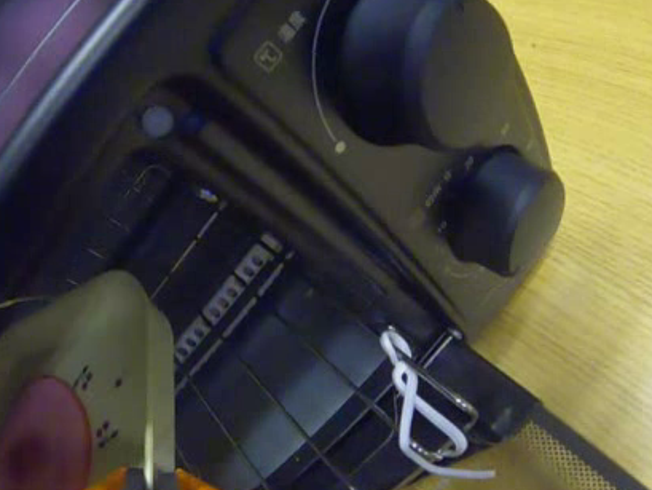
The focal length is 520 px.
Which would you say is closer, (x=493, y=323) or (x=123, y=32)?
(x=123, y=32)

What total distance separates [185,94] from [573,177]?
201mm

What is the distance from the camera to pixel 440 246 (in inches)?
5.58

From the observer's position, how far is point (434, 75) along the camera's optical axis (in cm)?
8.8

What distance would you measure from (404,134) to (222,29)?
4.0 centimetres

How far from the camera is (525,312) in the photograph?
0.210 metres

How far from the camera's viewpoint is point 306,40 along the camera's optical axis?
8.5 centimetres

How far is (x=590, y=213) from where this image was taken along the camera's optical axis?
8.33 inches

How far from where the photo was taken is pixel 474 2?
89 mm

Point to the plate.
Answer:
(69, 390)

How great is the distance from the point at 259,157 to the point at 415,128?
30 mm

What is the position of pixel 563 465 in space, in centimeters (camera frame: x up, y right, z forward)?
(-8.8, 9.7, 16.5)

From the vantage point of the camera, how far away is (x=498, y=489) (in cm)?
17.4

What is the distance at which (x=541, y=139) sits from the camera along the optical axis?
155 millimetres

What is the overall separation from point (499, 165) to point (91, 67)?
104mm

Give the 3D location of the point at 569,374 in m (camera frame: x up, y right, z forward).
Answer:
(-0.054, 0.102, 0.187)

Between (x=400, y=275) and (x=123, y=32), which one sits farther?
(x=400, y=275)

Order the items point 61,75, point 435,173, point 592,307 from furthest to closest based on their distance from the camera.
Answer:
point 592,307, point 435,173, point 61,75
